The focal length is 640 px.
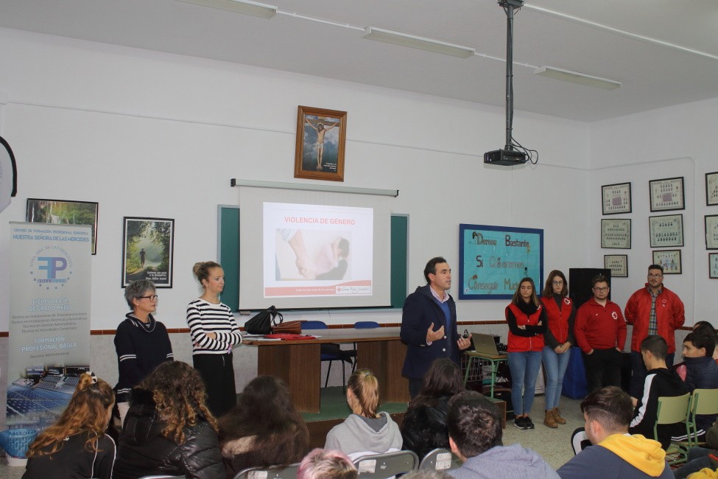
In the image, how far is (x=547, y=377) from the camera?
652cm

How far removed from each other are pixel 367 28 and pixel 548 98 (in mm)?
3136

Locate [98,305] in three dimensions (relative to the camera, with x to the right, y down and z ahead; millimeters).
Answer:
(-2391, 605, 5852)

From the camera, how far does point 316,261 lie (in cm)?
688

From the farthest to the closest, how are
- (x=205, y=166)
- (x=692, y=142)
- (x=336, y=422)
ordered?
1. (x=692, y=142)
2. (x=205, y=166)
3. (x=336, y=422)

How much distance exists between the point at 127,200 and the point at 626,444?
195 inches

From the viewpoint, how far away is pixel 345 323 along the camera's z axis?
6.99 meters

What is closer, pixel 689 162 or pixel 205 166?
pixel 205 166

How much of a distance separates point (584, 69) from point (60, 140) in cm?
512

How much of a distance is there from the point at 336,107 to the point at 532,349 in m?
3.29

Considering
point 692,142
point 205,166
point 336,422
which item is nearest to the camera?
point 336,422

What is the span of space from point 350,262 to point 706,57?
4.03 m

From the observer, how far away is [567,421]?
664cm

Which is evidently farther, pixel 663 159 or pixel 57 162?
pixel 663 159

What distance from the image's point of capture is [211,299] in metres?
4.33

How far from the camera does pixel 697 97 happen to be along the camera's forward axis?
745 centimetres

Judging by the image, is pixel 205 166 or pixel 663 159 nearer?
pixel 205 166

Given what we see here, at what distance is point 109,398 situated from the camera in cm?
269

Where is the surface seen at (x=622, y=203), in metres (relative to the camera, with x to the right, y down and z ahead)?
(3.46, -0.48, 8.38)

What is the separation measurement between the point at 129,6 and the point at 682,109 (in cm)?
635

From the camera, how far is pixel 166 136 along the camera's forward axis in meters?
6.19

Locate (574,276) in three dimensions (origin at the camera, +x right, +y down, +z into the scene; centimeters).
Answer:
(277, 48, 820)

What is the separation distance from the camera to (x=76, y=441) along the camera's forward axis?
8.18ft
